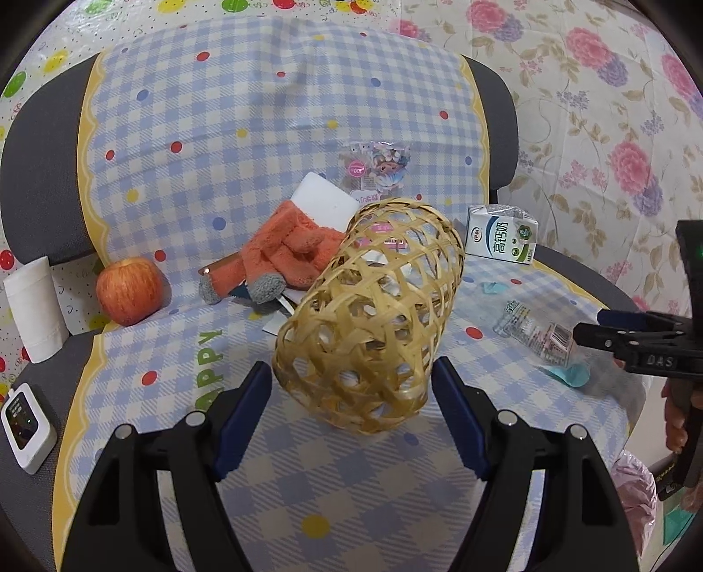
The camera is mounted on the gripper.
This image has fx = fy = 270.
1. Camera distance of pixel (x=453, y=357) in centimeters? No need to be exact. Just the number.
18
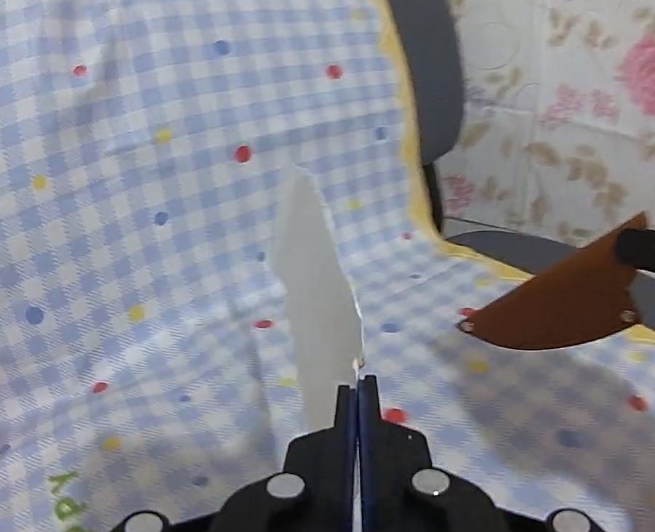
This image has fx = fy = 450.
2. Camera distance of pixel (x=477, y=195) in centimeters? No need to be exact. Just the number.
66
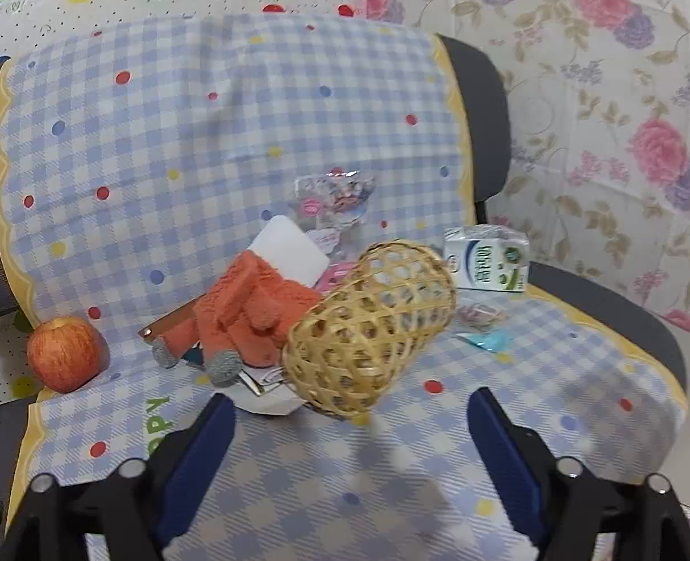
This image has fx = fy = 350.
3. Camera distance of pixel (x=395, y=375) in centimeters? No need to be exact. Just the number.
20
